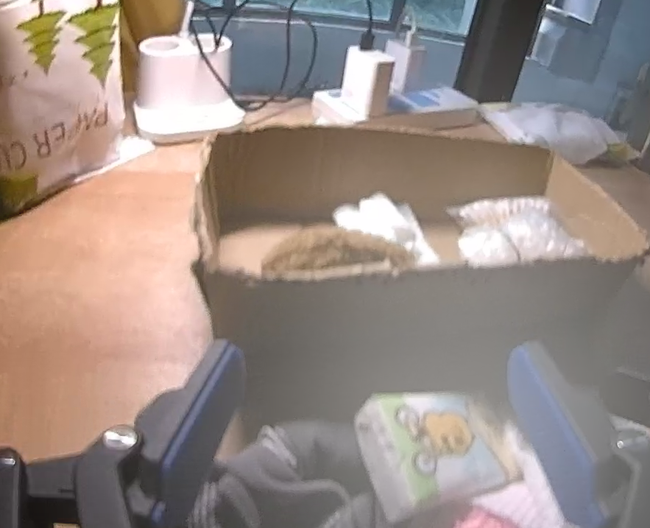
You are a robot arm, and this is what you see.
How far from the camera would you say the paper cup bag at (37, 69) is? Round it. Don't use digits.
Twenty-three centimetres.
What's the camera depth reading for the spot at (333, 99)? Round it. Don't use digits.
Forty-three centimetres.
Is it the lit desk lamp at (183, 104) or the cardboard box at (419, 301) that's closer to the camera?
The cardboard box.
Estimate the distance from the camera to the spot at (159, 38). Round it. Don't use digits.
Thirty-eight centimetres.
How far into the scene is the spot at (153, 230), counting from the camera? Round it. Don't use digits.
Twenty-nine centimetres.
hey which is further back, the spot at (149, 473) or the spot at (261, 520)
The spot at (261, 520).
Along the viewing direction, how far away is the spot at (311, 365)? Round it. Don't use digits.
Twenty-three centimetres.
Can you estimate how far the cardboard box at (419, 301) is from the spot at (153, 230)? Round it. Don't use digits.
Eighteen centimetres.
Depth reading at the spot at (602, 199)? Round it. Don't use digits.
Twenty-seven centimetres.
